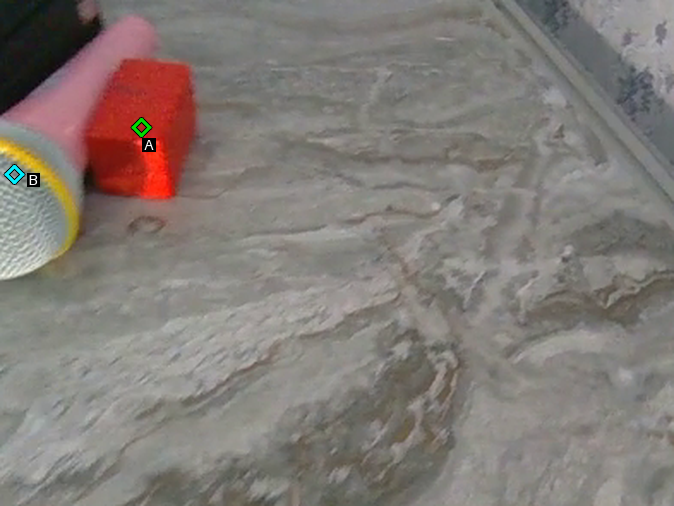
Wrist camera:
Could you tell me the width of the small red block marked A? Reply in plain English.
My estimate is 4.3 cm.

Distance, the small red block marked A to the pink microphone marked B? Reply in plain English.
I'd say 5.9 cm.

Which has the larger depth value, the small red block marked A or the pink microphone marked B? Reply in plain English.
It's the small red block.

